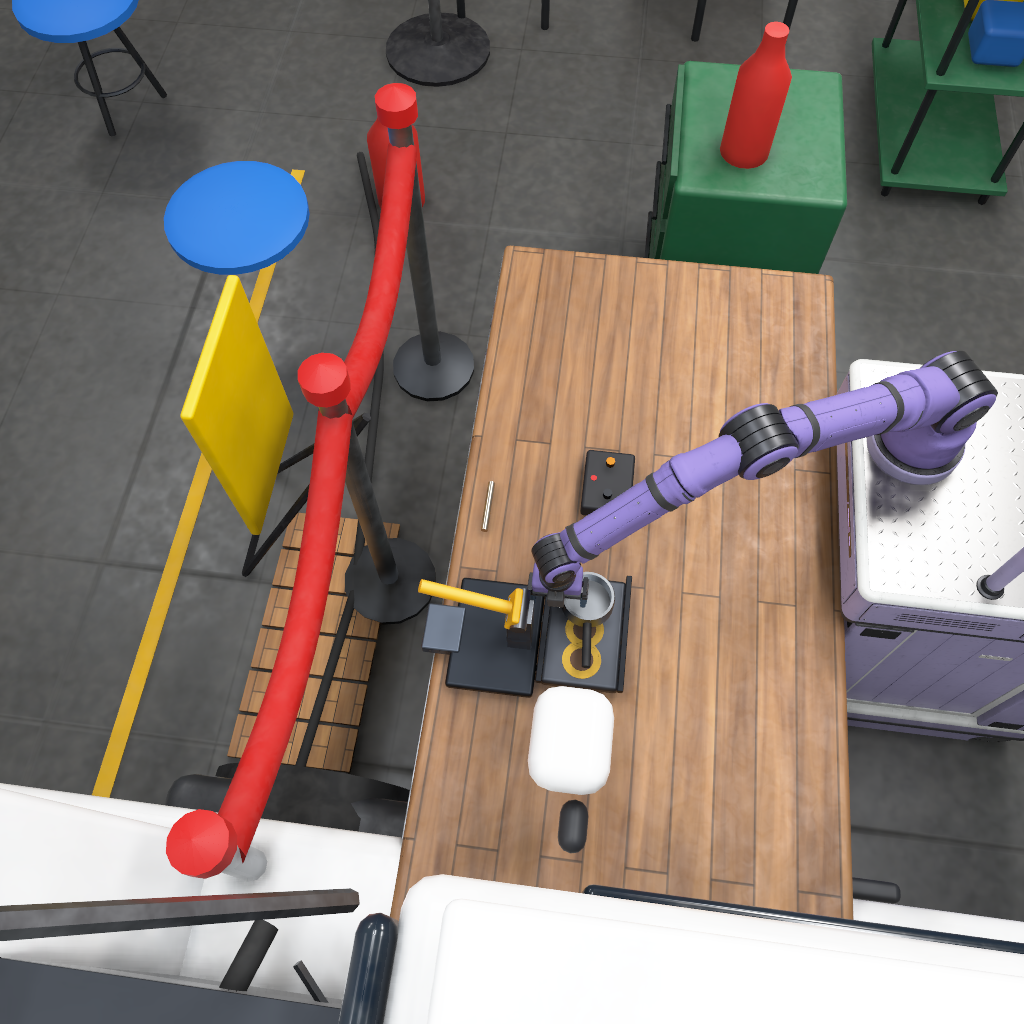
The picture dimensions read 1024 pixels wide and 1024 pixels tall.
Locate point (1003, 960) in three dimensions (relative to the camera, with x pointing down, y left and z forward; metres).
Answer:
(0.588, -0.644, 1.220)

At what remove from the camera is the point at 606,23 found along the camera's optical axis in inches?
157.37

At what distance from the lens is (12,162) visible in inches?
144.06

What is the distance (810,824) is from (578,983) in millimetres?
887

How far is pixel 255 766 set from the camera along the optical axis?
5.579 feet

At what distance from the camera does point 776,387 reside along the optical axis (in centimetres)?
222.4

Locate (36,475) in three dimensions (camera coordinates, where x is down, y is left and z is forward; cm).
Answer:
(-11.9, 154.6, 302.8)

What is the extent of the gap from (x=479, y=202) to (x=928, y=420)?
227.4 cm

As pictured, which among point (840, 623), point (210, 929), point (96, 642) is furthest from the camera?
point (96, 642)

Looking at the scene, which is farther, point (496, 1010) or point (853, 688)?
point (853, 688)

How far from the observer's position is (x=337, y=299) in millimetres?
3341

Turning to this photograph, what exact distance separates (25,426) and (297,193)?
1.212 m

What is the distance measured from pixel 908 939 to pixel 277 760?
109.1 centimetres

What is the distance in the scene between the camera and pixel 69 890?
1548mm

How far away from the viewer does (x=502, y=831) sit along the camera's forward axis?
1777mm

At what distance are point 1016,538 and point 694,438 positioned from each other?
2.278 feet

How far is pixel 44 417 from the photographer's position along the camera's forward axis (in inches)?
123.13

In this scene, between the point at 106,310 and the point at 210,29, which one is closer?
the point at 106,310

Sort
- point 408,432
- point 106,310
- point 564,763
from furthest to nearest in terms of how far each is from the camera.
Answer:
point 106,310
point 408,432
point 564,763

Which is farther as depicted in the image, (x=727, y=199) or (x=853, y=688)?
(x=727, y=199)

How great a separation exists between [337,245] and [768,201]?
1.617 m

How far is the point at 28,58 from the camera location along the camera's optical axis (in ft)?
12.894

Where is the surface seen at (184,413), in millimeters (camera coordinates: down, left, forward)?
(-212, 705, 2004)
